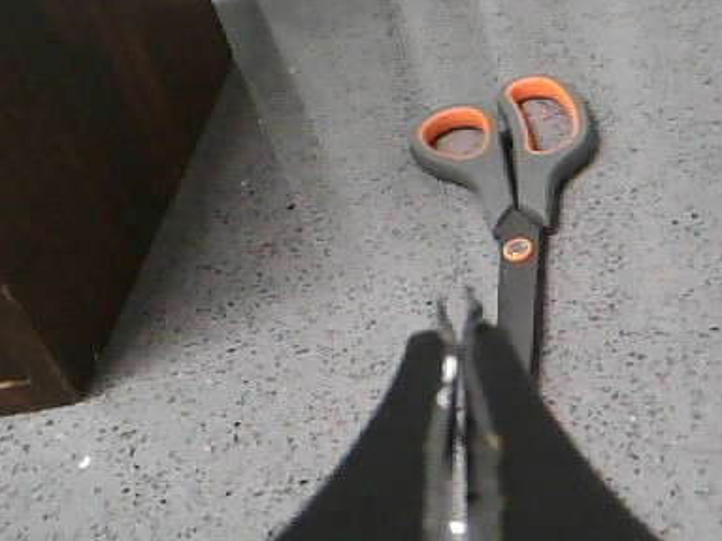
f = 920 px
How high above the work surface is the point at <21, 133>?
~3.5 inches.
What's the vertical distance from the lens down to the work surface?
~8.7 inches.
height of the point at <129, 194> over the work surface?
~1.1 inches.
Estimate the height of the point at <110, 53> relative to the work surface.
~2.9 inches.
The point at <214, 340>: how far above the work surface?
~0.0 inches.
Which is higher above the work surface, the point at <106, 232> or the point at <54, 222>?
The point at <54, 222>.
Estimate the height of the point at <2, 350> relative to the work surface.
~1.3 inches.
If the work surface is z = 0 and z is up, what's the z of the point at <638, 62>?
~0.0 inches.
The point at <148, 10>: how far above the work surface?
~2.8 inches.
